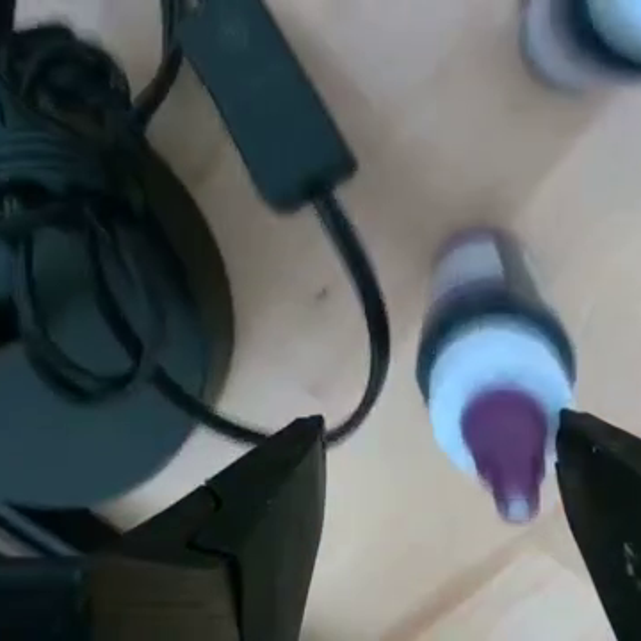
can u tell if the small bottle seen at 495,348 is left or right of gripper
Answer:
right
